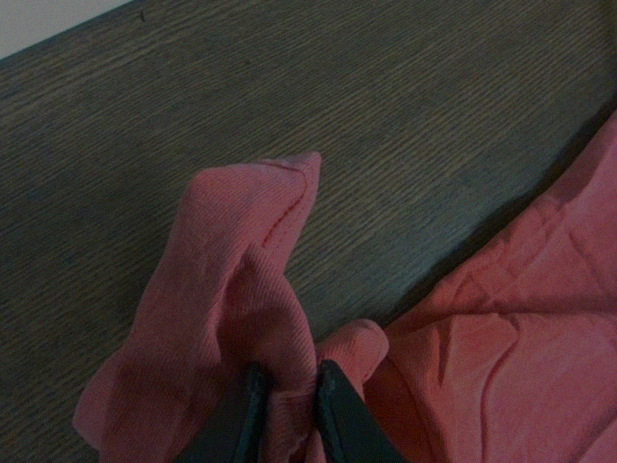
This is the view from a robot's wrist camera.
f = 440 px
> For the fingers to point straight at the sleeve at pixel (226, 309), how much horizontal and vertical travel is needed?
0.6 inches left; 0.4 inches up
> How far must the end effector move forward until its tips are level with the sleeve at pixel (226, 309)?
0.5 inches
